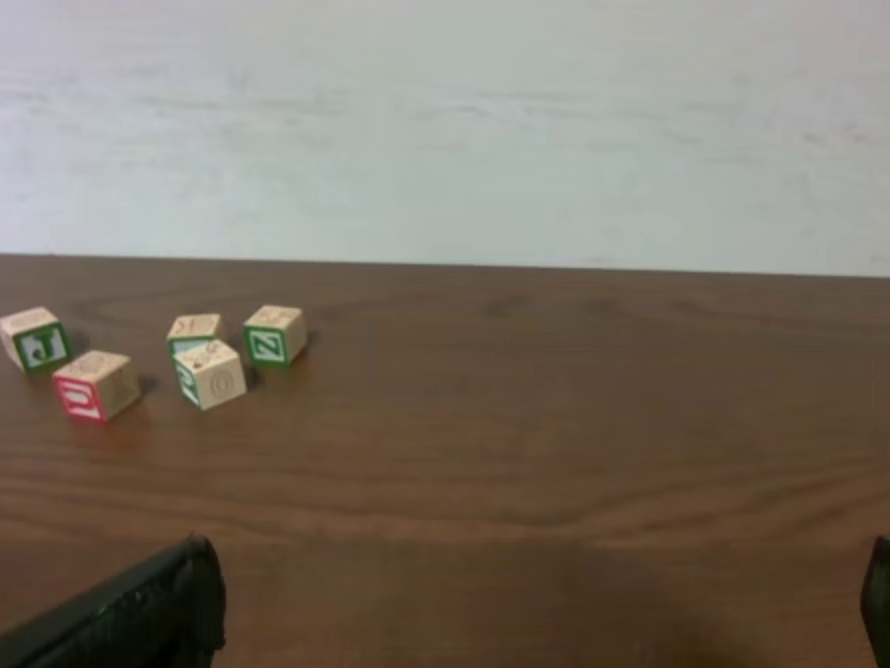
gripper tip distance to the squared-up cube @ (95, 383): 380 mm.
